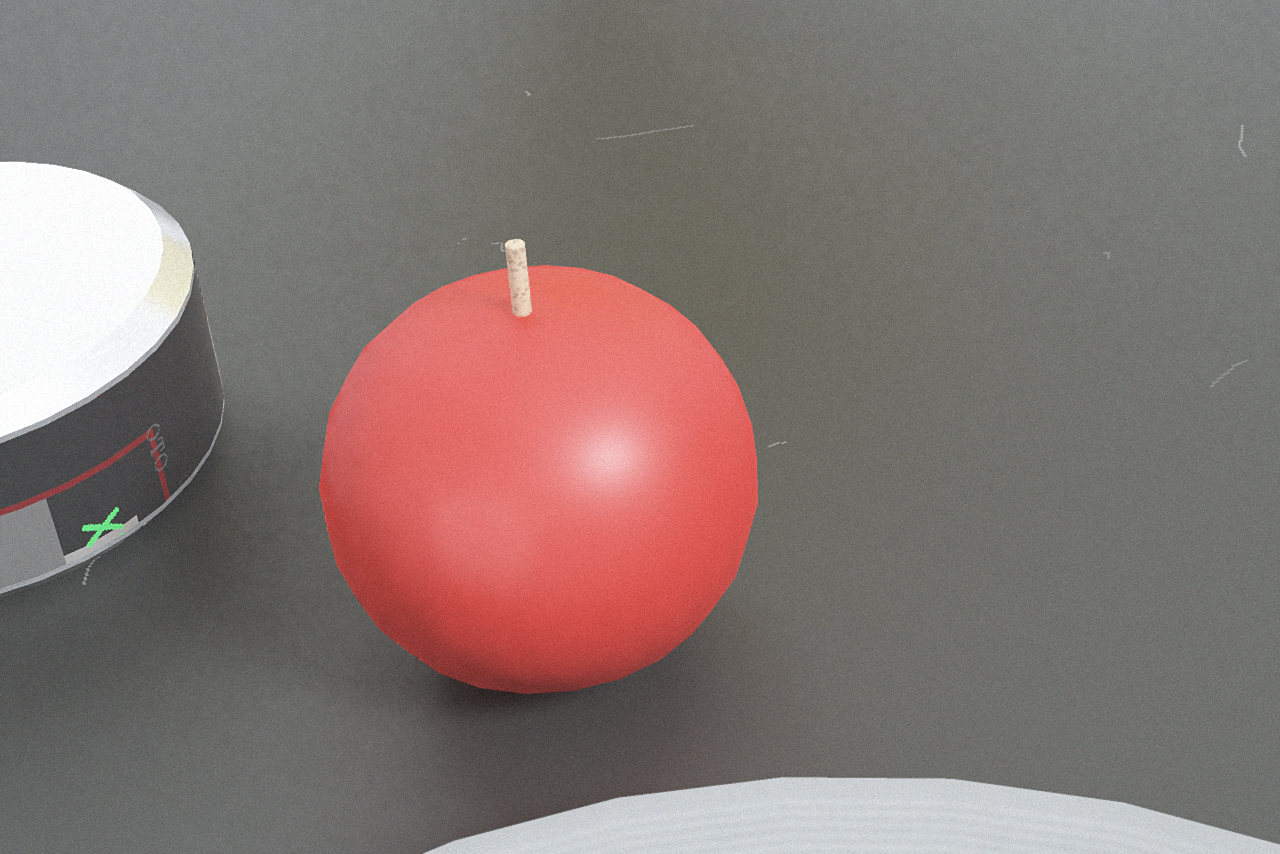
### Estimate the camera's range to the surface at 684,655. (Unit: centimetres)
26.9 cm

### Is the distance from the camera to the surface at 100,465 greater than the distance to the surface at 258,377?
no

### Camera distance of the surface at 373,348? (Unit: centimetres)
25.0 cm

